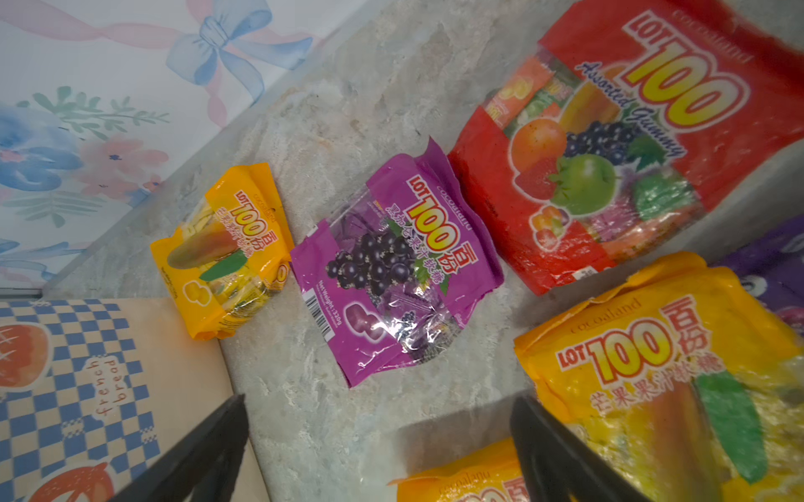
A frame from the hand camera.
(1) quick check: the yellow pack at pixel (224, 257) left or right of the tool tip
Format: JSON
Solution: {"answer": "left"}
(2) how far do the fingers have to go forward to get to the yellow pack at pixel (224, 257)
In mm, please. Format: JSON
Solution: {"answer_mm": 224}
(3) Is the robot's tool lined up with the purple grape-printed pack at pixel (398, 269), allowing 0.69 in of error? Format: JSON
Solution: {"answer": false}
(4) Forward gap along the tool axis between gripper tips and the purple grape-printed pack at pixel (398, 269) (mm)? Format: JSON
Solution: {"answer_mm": 144}
